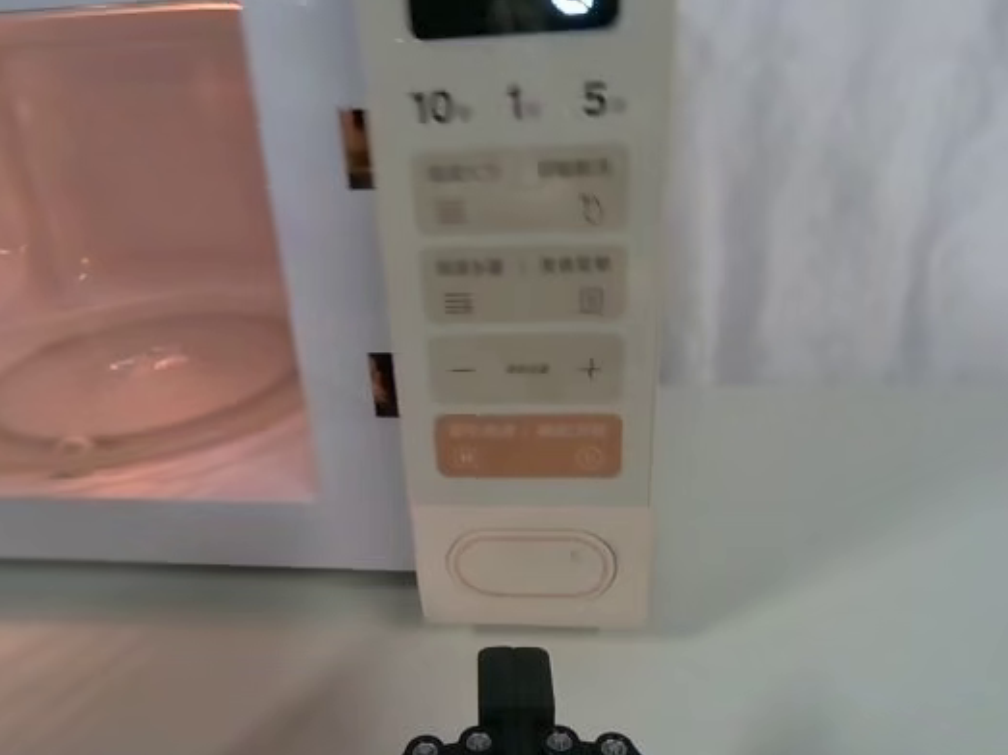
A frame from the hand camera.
What's the z-distance of the button from the camera?
Answer: Roughly 27.2 centimetres.
Can u tell how long the button is
Answer: 6.0 centimetres, roughly.
